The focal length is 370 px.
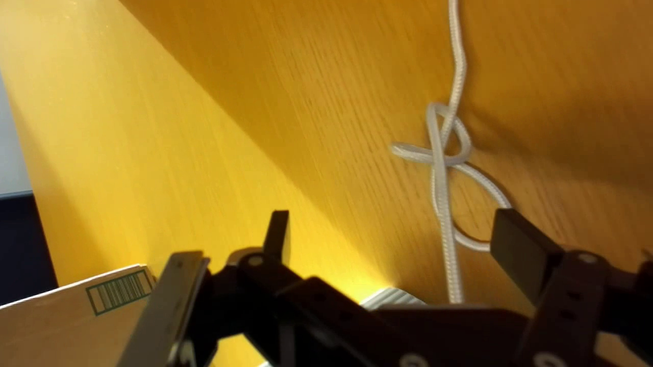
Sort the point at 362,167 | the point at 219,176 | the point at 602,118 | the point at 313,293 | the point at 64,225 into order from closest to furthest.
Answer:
1. the point at 313,293
2. the point at 602,118
3. the point at 362,167
4. the point at 219,176
5. the point at 64,225

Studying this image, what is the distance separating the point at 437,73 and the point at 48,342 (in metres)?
0.50

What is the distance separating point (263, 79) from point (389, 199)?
174mm

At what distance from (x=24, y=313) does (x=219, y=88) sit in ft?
1.14

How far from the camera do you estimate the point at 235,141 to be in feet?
1.31

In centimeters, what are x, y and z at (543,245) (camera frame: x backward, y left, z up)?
(-12.5, -7.3, -2.1)

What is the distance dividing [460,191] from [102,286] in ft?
1.54

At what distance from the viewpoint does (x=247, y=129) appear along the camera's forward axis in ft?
1.27

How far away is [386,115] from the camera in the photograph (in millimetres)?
289

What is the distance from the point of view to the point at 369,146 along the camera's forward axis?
11.86 inches

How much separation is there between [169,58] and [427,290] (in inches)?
15.58

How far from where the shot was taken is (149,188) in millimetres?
523

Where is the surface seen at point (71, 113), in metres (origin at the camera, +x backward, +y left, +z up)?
(-0.665, 0.453, 0.127)

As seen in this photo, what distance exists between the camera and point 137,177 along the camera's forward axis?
0.54 metres

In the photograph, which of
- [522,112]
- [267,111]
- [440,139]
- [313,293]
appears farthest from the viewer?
[267,111]

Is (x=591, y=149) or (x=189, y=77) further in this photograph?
(x=189, y=77)

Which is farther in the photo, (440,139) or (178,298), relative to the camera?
(440,139)

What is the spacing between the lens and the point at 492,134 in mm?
244

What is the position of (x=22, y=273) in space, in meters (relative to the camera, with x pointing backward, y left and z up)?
(-1.919, 1.554, -0.459)

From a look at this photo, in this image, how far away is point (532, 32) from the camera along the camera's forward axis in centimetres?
22.3

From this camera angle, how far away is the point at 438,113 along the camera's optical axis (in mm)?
260

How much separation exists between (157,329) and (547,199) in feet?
0.74

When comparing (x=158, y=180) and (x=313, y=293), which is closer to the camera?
(x=313, y=293)
